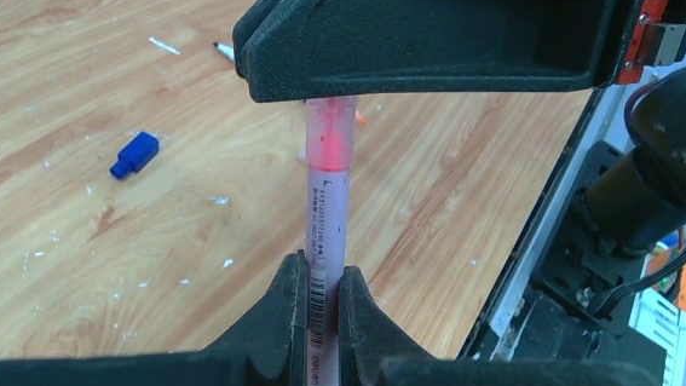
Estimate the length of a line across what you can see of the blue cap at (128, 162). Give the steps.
Real size ≈ 3.6 cm
Edge pixels: (114, 177), (155, 136)
Size in the image = √((155 − 114)² + (177 − 136)²) = 58 px
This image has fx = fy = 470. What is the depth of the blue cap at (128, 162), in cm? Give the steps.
Depth = focal length × real size / size in the image = 470 × 3.6 / 58 = 29.2 cm
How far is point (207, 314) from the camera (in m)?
0.250
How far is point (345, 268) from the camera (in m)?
0.135
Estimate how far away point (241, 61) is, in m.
0.109
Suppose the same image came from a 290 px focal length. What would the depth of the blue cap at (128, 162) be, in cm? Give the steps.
Depth = focal length × real size / size in the image = 290 × 3.6 / 58 = 18.0 cm
